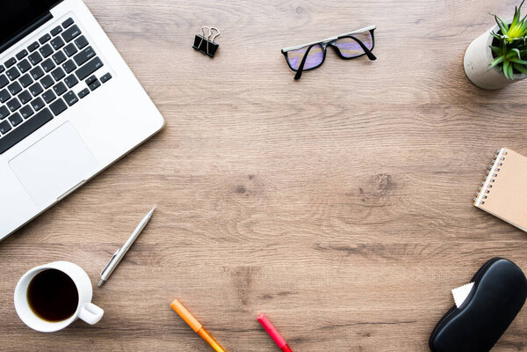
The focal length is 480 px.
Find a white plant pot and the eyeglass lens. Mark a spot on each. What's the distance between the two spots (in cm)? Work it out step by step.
White plant pot: pixel (483, 62), depth ≈ 64.7 cm
Eyeglass lens: pixel (309, 60), depth ≈ 68.3 cm
Gap in the image plane ≈ 23.3 cm
Depth gap = 68.3 - 64.7 = 3.6 cm
Total distance = √(gap in the image plane² + depth gap²) = √(23.3² + 3.6²) = 23.6 cm
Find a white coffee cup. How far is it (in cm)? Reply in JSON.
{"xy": [82, 305], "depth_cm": 62.8}
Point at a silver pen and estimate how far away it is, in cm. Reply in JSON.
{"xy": [123, 250], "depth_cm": 66.9}
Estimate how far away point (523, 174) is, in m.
0.672
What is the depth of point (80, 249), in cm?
68.0
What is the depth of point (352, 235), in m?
0.679
